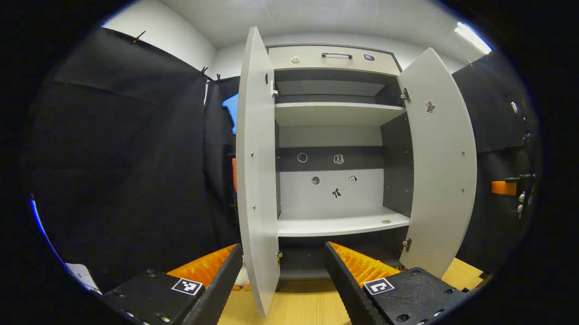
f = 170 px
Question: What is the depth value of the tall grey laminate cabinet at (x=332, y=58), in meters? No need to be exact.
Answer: approximately 0.47 meters

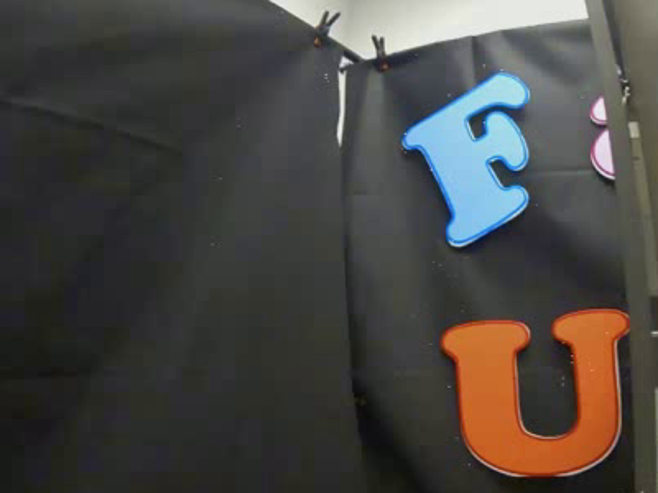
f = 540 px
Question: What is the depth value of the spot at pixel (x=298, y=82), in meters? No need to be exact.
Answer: approximately 0.98 meters

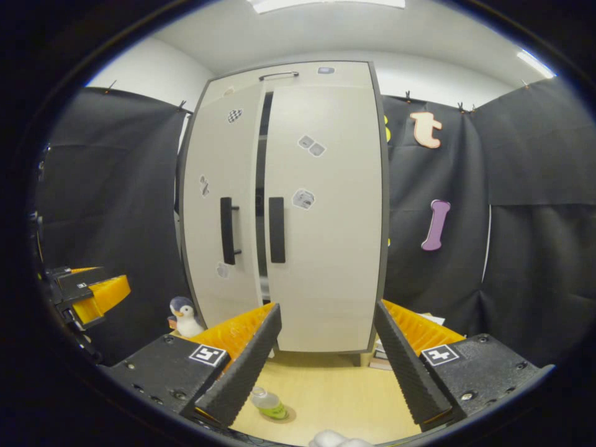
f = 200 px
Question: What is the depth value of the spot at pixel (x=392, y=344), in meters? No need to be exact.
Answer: approximately 0.09 meters

